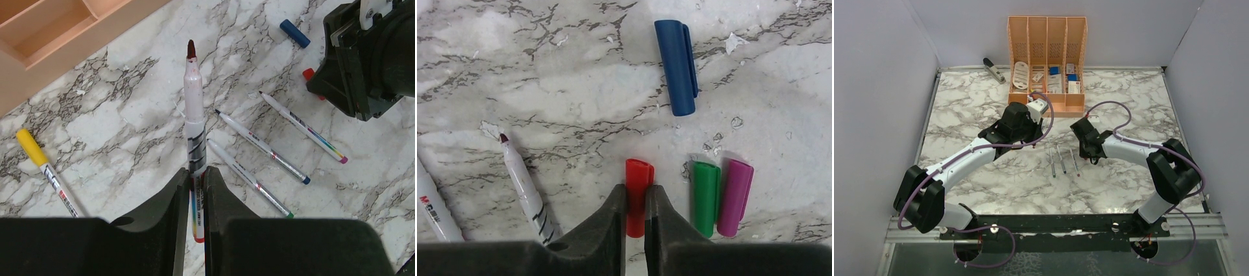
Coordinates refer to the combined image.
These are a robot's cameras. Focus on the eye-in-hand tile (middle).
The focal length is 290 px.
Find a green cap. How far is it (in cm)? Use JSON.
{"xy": [705, 197], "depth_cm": 14.7}
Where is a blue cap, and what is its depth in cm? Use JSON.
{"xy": [676, 65], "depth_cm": 12.5}
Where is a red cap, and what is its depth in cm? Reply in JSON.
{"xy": [639, 172], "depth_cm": 14.3}
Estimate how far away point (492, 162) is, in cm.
14.5
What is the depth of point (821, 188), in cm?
15.8
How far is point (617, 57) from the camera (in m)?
0.132
